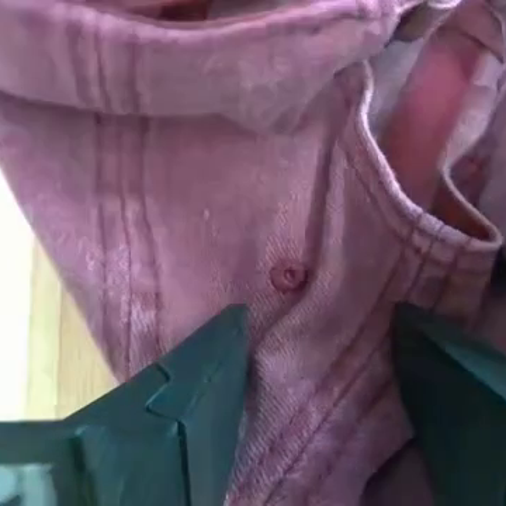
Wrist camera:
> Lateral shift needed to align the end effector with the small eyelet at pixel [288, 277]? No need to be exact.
Left by 10 millimetres.
